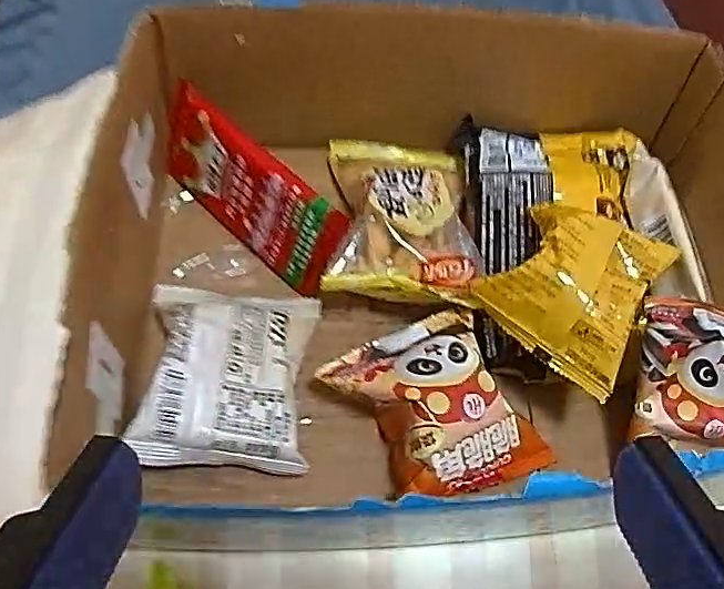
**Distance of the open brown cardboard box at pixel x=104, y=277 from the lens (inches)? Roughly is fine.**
11 inches

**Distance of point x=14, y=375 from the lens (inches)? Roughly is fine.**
13 inches

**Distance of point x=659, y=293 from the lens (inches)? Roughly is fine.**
13 inches

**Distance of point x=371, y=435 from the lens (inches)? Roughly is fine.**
13 inches

